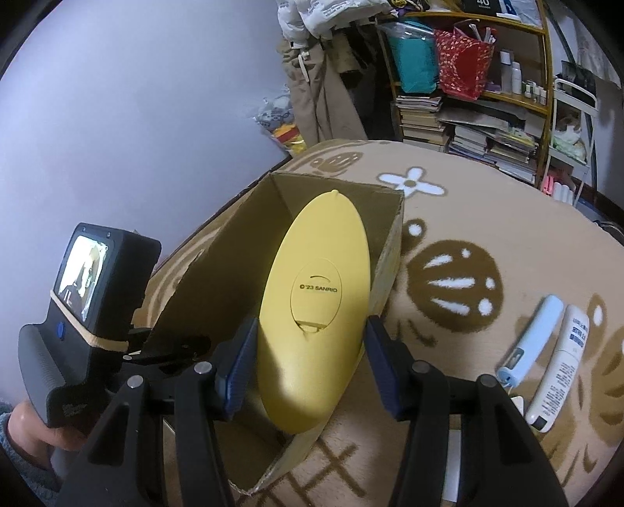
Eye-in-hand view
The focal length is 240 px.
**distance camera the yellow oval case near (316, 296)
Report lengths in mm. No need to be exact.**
116 mm

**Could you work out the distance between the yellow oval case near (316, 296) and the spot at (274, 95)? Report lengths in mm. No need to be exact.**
1323 mm

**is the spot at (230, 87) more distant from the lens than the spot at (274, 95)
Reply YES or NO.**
NO

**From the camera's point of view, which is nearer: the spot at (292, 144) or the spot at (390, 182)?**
the spot at (390, 182)

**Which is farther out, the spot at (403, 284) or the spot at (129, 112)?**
the spot at (129, 112)

